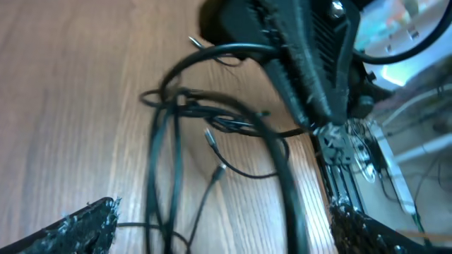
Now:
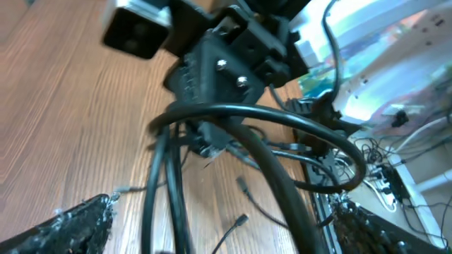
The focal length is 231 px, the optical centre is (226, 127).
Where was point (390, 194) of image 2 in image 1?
[370, 164]
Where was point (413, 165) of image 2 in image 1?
[394, 138]
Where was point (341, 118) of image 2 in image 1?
[373, 81]
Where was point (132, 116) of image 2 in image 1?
[111, 77]
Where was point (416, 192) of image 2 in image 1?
[393, 162]
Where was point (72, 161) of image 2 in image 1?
[35, 131]
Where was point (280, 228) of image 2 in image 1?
hidden
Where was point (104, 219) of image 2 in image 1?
on the gripper
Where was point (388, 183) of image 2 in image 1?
[368, 155]
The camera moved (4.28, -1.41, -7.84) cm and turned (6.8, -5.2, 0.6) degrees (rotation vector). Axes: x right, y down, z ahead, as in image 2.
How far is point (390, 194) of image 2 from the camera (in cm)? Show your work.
Same point in image 1: (370, 164)
Lens distortion: small
With the camera's turn undone = (370, 164) rotated by (-6.8, 5.2, -0.6) degrees = (406, 194)
Disparity in x = 406 - 390 = 16 px
Pixels from centre = 406 - 226 = 180 px
Depth = (focal length * move right - pixels from centre * move ahead) / disparity = (231 * 4.28 - 180 * (-7.84)) / 16 = (988.68 - (-1411.2)) / 16 = 2399.88 / 16 = 150.0 cm
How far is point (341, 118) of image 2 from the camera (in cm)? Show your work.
Same point in image 1: (373, 81)
Lens distortion: small
With the camera's turn undone = (373, 81) rotated by (-6.8, 5.2, -0.6) degrees = (401, 105)
Disparity in x = 401 - 341 = 60 px
Pixels from centre = 401 - 226 = 175 px
Depth = (focal length * move right - pixels from centre * move ahead) / disparity = (231 * 4.28 - 175 * (-7.84)) / 60 = (988.68 - (-1372)) / 60 = 2360.68 / 60 = 39.3 cm
